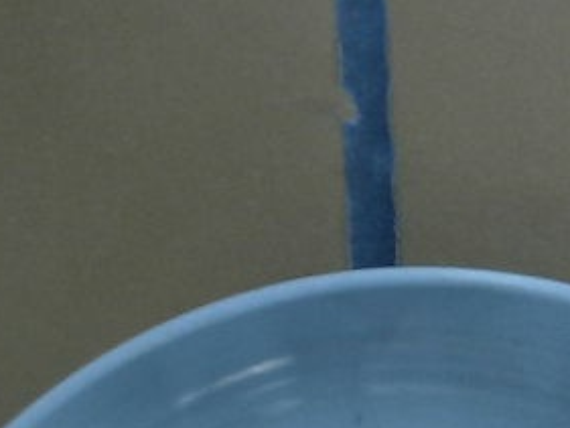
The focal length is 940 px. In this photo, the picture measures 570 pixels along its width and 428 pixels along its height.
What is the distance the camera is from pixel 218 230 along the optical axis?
180mm

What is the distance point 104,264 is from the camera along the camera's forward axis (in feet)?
0.589

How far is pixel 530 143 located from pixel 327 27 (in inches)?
1.77

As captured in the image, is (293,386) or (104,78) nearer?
(293,386)

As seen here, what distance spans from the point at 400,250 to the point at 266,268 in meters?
0.026

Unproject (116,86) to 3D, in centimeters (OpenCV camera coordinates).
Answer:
(-3.3, -2.5, 18.4)

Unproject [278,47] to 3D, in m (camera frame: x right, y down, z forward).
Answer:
(-0.001, -0.032, 0.185)

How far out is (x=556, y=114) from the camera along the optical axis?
0.182 meters

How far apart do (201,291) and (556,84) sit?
79mm

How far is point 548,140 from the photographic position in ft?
0.595

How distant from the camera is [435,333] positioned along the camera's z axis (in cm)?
16.0

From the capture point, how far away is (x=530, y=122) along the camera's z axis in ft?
0.597

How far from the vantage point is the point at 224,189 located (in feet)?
0.594

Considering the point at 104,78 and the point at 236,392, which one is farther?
the point at 104,78

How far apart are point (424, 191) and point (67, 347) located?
75 mm

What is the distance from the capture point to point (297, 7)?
0.186 m

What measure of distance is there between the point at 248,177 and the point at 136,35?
0.036 metres

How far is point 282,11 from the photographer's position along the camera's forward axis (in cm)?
18.6

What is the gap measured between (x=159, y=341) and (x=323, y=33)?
70 mm

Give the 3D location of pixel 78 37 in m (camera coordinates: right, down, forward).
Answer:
(-0.040, -0.034, 0.186)
